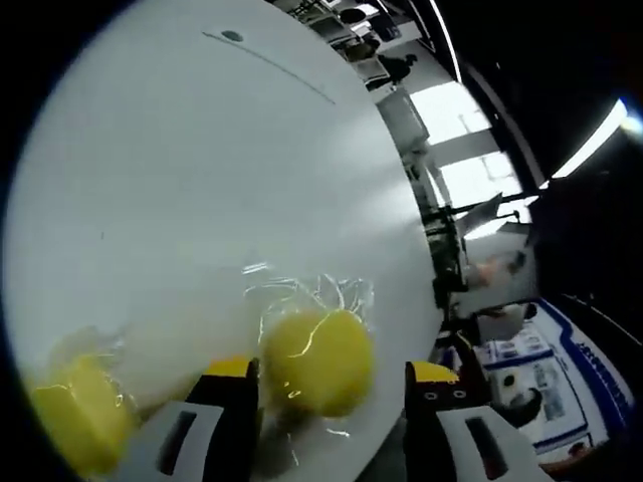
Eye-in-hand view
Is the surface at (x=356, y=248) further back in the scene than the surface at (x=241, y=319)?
Yes
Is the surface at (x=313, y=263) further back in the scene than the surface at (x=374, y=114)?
No
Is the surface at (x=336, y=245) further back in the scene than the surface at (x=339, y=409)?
Yes
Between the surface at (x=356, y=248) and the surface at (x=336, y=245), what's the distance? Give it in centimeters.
4.2 centimetres
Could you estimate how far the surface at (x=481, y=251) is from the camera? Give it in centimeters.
328.5 centimetres
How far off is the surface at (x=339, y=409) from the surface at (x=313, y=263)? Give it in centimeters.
12.4 centimetres
